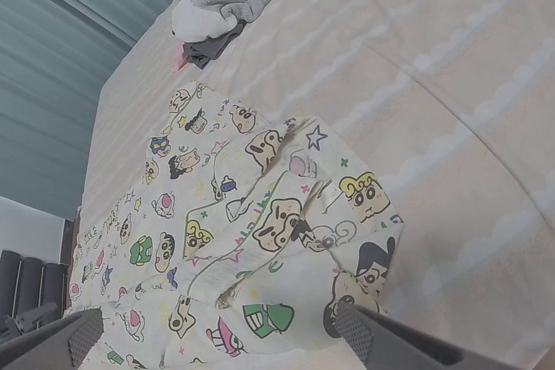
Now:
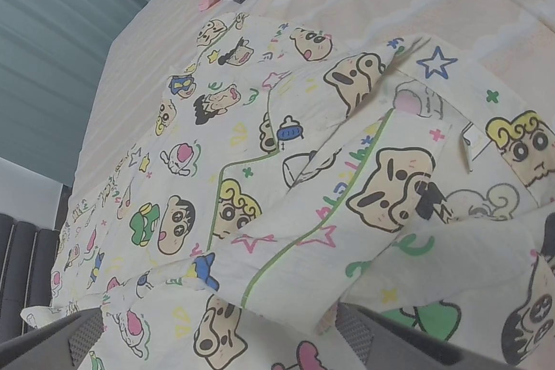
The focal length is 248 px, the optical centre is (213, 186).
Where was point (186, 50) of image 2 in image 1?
[162, 112]
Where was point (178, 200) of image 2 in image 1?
[165, 235]
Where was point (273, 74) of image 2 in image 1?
[218, 143]
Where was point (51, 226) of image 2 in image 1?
[56, 260]
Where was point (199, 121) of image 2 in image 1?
[173, 176]
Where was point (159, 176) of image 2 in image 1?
[150, 217]
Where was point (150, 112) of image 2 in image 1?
[138, 165]
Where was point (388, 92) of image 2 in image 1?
[286, 157]
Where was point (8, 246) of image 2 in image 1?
[17, 281]
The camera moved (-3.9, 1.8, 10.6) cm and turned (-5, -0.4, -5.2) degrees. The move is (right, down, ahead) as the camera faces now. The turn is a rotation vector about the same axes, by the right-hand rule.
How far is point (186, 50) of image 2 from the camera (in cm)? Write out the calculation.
In image 1: (162, 112)
Lens distortion: too large to triangulate
Depth ≈ 39.4 cm
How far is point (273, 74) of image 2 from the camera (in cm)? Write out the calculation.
In image 1: (218, 143)
Lens distortion: too large to triangulate
Depth ≈ 20.5 cm
